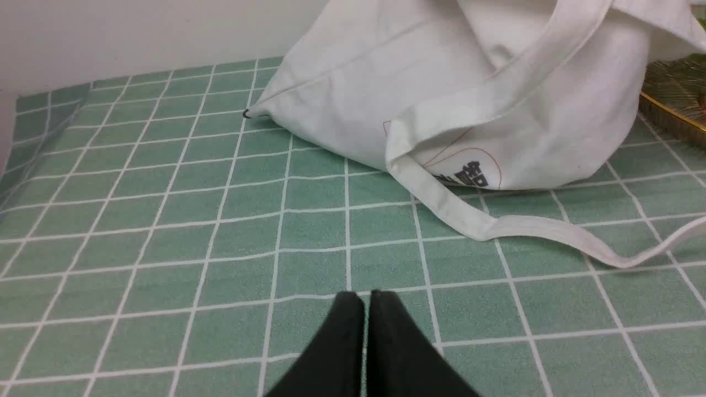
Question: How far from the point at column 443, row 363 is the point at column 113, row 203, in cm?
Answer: About 36cm.

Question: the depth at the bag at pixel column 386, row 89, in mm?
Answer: I'd say 332mm.

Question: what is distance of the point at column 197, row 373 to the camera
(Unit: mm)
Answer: It's roughly 268mm from the lens.

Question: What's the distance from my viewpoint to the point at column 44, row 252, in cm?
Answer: Roughly 35cm from the viewpoint.

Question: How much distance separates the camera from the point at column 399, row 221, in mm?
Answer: Looks like 334mm.

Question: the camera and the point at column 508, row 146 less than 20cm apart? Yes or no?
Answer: No

